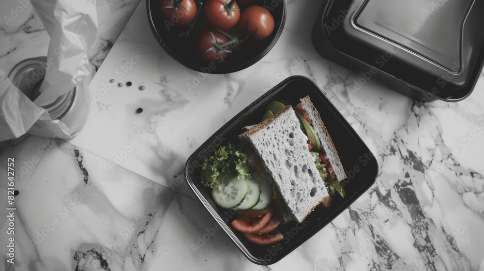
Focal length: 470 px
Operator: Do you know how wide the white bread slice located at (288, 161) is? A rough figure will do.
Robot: 5 cm
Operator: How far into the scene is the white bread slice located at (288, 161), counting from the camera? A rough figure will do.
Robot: 53 cm
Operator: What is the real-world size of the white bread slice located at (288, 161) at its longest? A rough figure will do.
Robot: 12 cm
